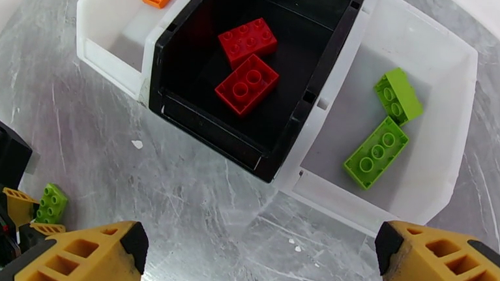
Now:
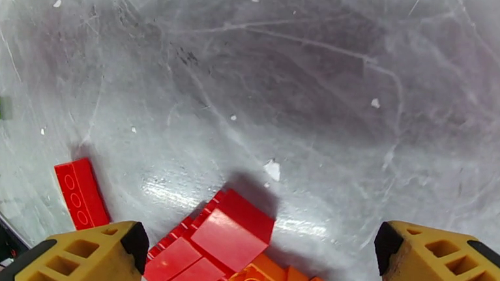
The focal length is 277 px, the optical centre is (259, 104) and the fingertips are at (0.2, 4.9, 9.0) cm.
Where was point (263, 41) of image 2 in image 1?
out of view
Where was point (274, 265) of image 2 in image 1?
out of view
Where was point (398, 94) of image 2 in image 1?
out of view
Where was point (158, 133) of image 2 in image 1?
out of view
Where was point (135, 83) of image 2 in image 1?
[202, 274]
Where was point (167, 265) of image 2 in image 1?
out of view
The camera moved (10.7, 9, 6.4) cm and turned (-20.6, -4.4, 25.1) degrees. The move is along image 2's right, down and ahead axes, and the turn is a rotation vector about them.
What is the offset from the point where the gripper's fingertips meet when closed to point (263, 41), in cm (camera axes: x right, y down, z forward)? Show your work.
Match in image 1: out of view, so can't triangulate
Depth by eye: about 16.6 cm
Right of the camera = (x - centre x) * depth / focal length = (263 - 259) * 16.6 / 277 = 0.2 cm
Down from the camera = (y - centre y) * depth / focal length = (41 - 104) * 16.6 / 277 = -3.8 cm
From the fingertips = (right, down, depth) - fingertips = (0.2, -3.8, 16.6) - (0.2, 4.9, 9.0) = (0.0, -8.7, 7.6) cm
If I closed now, would that point be between the fingertips? no
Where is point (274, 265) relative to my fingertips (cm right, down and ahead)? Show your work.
Match in image 1: out of view, so can't triangulate
Depth by eye: about 16.6 cm
Right of the camera: about 1.1 cm
Down from the camera: about 11.1 cm
From the fingertips = (right, down, depth) - fingertips = (1.1, 11.1, 16.6) - (0.2, 4.9, 9.0) = (0.9, 6.2, 7.6) cm
If I closed now, would that point be between the fingertips? no
